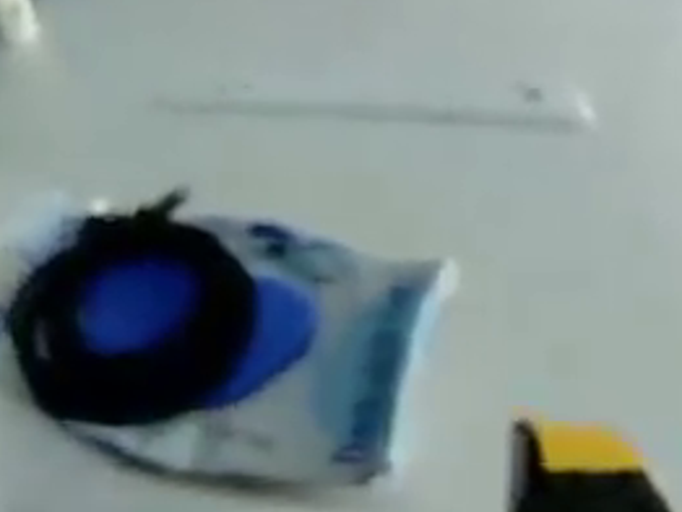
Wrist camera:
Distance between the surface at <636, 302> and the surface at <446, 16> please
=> 32.4 centimeters
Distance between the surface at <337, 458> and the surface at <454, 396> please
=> 5.5 centimeters
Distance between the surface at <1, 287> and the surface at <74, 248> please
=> 4.4 centimeters
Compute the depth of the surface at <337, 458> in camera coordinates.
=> 17.9 centimeters
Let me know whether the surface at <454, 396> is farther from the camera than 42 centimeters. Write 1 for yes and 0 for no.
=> 0
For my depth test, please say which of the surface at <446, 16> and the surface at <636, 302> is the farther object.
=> the surface at <446, 16>
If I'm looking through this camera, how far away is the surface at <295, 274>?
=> 24.9 centimeters
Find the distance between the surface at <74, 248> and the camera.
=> 25.1 centimeters
